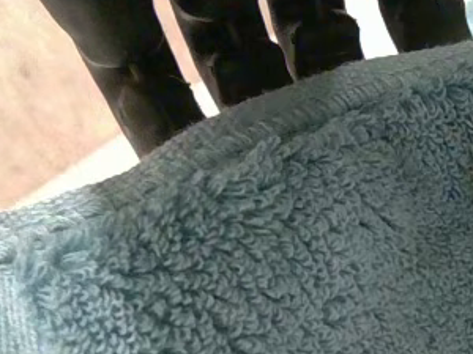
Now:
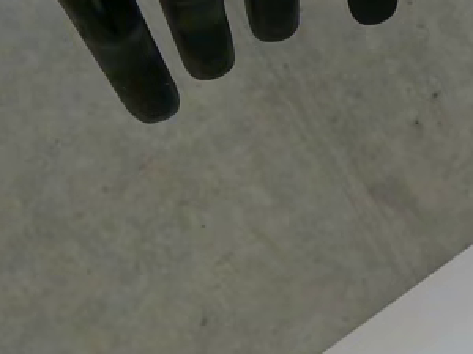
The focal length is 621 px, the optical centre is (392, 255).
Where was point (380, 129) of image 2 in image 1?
out of view
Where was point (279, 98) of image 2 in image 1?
out of view
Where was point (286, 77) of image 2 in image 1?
out of view
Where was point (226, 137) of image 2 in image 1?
out of view
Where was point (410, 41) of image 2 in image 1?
out of view
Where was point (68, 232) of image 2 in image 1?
out of view
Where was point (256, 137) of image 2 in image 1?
out of view
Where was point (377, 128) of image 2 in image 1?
out of view
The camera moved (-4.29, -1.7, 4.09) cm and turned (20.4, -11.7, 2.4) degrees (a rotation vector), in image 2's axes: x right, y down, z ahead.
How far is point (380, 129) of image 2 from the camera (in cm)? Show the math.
Same point in image 1: out of view, so can't triangulate
Depth ≈ 67.6 cm
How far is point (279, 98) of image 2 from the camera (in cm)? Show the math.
Same point in image 1: out of view, so can't triangulate
Depth ≈ 63.9 cm
